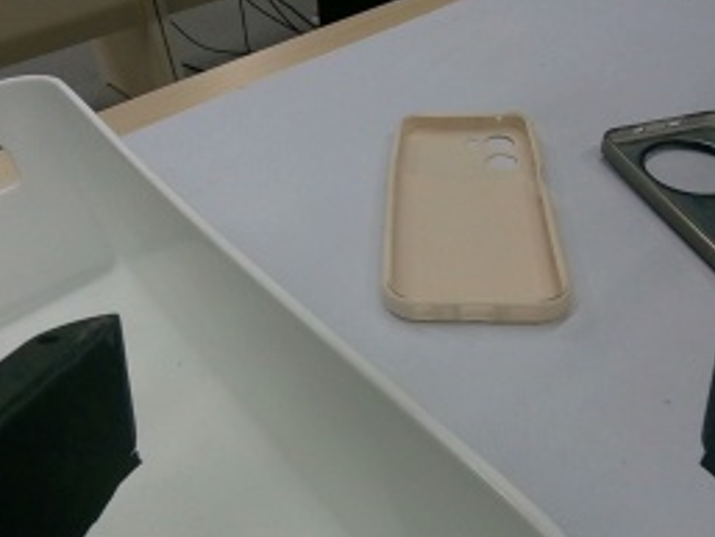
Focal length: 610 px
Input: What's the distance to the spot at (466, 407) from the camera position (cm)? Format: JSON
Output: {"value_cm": 22.6}
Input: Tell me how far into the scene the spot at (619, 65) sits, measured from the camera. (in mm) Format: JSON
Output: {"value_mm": 440}
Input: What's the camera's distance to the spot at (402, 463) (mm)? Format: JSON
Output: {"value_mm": 128}
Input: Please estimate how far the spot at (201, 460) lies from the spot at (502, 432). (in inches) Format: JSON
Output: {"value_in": 4.3}
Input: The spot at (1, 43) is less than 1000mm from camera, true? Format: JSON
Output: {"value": false}
